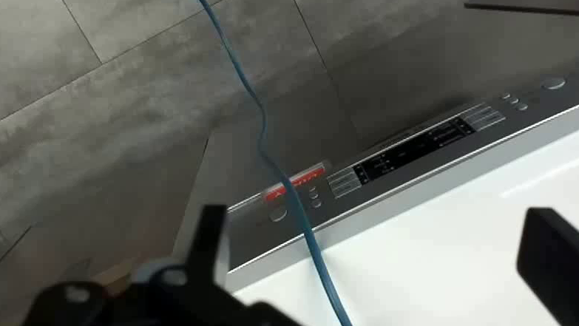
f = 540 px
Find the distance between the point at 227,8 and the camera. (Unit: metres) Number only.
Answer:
1.23
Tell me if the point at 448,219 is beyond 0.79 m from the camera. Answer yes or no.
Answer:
No.
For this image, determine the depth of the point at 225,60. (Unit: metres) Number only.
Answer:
1.27
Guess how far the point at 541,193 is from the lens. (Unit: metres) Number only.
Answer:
0.46
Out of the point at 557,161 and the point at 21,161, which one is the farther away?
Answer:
point at 21,161
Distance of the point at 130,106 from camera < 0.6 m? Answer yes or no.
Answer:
No.
